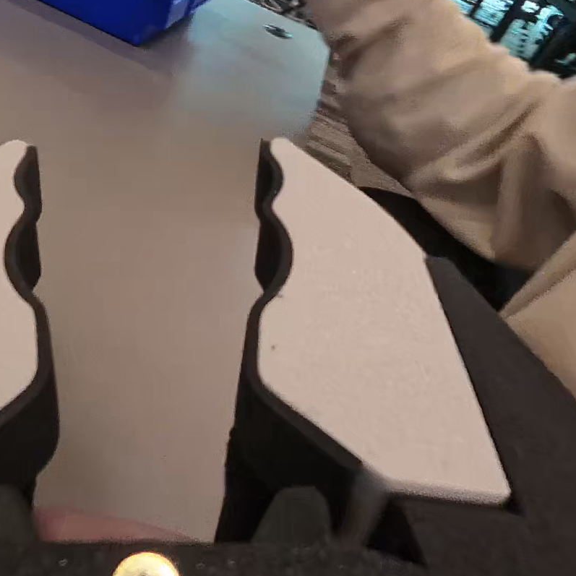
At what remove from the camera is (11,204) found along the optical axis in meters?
0.09

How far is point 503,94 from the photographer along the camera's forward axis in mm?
452

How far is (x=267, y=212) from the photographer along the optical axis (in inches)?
4.04

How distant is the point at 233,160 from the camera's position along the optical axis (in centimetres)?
39.5

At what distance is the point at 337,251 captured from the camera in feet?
0.32

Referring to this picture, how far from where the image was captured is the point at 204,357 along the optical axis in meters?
0.26

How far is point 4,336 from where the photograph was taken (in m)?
0.07

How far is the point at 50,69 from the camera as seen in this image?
371 mm

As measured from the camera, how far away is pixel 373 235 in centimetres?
10.1
